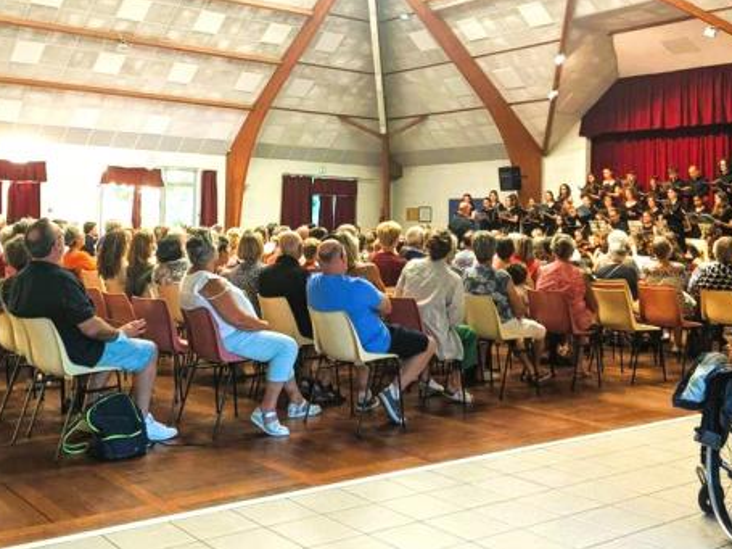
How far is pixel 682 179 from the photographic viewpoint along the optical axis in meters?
14.6

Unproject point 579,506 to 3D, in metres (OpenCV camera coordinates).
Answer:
(0.90, 0.98, 3.77)

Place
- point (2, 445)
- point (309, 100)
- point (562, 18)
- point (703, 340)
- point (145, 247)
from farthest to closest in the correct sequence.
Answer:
point (309, 100) → point (562, 18) → point (703, 340) → point (145, 247) → point (2, 445)

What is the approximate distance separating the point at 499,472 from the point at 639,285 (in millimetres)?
3912

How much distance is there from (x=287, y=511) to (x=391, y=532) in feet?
1.53

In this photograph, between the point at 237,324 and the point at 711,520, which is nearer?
the point at 711,520

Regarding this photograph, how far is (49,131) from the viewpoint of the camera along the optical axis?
15.5 metres

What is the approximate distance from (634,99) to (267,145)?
289 inches

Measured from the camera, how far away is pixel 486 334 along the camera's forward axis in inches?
246

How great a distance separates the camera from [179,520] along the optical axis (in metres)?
3.40

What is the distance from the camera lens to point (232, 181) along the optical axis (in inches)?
699

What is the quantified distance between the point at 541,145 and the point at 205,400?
40.0 ft

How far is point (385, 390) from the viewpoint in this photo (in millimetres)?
5330

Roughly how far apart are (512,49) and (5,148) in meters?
9.02

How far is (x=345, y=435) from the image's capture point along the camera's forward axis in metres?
4.96

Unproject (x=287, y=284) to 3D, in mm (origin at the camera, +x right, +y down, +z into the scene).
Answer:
(-515, 63, 5667)

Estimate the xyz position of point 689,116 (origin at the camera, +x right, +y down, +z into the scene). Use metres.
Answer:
(5.37, -2.63, 14.87)

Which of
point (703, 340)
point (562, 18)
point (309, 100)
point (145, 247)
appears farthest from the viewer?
point (309, 100)

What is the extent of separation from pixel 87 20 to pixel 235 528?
1191 centimetres

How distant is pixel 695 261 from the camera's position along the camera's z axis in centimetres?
1098

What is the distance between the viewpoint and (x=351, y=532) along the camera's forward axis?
11.0 ft

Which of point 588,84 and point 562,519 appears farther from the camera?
point 588,84

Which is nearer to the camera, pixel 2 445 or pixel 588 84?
pixel 2 445
